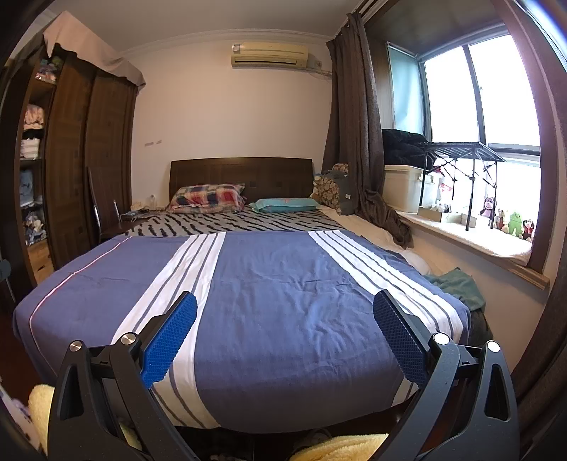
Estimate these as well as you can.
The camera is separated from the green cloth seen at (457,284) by 679mm.
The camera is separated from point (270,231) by 1209mm.
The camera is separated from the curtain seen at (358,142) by 1507mm.
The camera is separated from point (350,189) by 1744mm.
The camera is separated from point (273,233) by 1174mm.
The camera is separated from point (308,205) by 1867mm.
